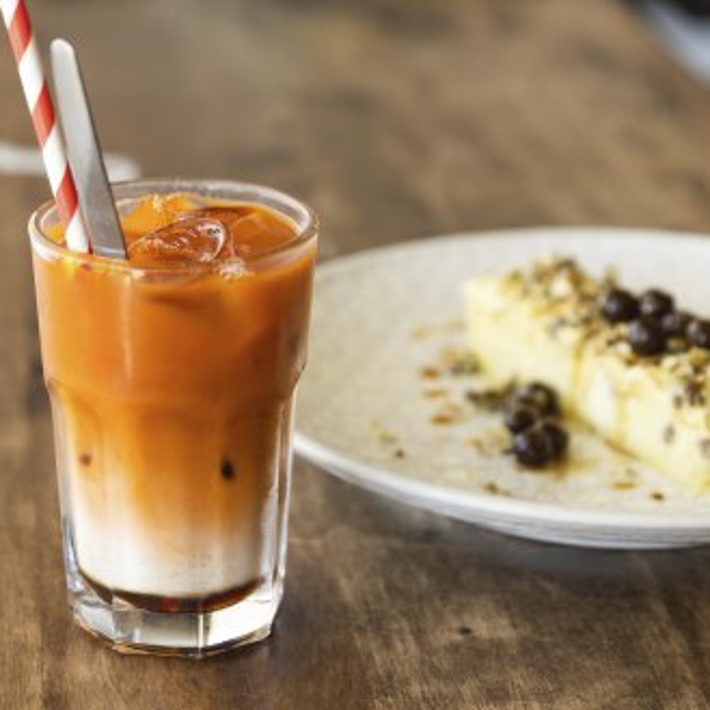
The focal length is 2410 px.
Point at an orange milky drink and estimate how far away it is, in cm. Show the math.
Position in the image: (178, 408)
Endpoints: (165, 650), (186, 184)
Apparent span = √((186 - 165)² + (650 - 184)²) = 466 px
True span ≈ 13.7 cm
Distance = focal length · true span / apparent span = 2410 · 13.7 / 466 = 70.9 cm
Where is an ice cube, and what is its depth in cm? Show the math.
Position in the image: (180, 242)
Endpoints: (130, 251), (225, 234)
Apparent span = √((225 - 130)² + (251 - 234)²) = 97 px
True span ≈ 2.7 cm
Distance = focal length · true span / apparent span = 2410 · 2.7 / 97 = 67.1 cm
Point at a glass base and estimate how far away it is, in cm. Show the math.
Position in the image: (173, 624)
Endpoints: (74, 618), (270, 624)
Apparent span = √((270 - 74)² + (624 - 618)²) = 196 px
True span ≈ 5.9 cm
Distance = focal length · true span / apparent span = 2410 · 5.9 / 196 = 72.5 cm
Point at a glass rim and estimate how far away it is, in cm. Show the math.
Position in the image: (195, 188)
Endpoints: (29, 231), (313, 212)
Apparent span = √((313 - 29)² + (231 - 212)²) = 285 px
True span ≈ 8.7 cm
Distance = focal length · true span / apparent span = 2410 · 8.7 / 285 = 73.6 cm
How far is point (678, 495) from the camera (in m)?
0.785
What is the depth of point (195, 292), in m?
0.676
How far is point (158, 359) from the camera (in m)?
0.688
